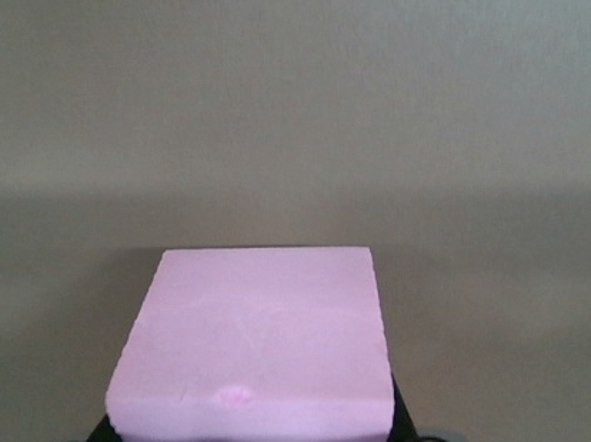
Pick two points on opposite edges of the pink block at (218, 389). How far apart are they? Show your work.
Actual size ≈ 6.2 cm
Opposite edges: (109, 389), (391, 389)
Apparent size = 391 - 109 = 282 px
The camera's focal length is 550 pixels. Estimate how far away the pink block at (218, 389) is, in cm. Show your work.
Distance = focal length · actual size / apparent size = 550 · 6.2 / 282 = 12.1 cm
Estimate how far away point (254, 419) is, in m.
0.121
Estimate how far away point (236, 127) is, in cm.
19.3
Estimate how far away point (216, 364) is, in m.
0.127
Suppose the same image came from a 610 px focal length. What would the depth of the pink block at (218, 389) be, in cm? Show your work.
Distance = focal length · actual size / apparent size = 610 · 6.2 / 282 = 13.4 cm
